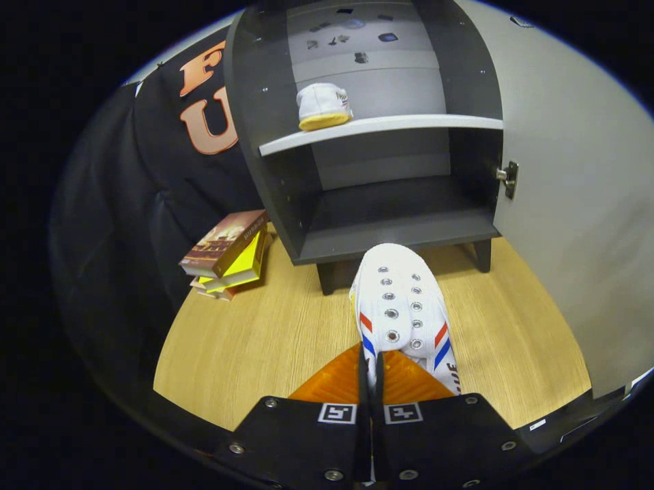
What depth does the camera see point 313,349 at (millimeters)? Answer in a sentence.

Measured from the camera, point 313,349 is 337 mm away.

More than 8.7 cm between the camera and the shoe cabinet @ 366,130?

yes

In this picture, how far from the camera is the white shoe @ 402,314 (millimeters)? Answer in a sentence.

From where the picture was taken, the white shoe @ 402,314 is about 135 mm away.

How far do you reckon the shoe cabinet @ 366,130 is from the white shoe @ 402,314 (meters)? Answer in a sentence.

The shoe cabinet @ 366,130 and the white shoe @ 402,314 sit about 0.214 m from each other.

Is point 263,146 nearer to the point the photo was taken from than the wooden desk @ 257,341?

yes

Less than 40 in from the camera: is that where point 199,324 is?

yes

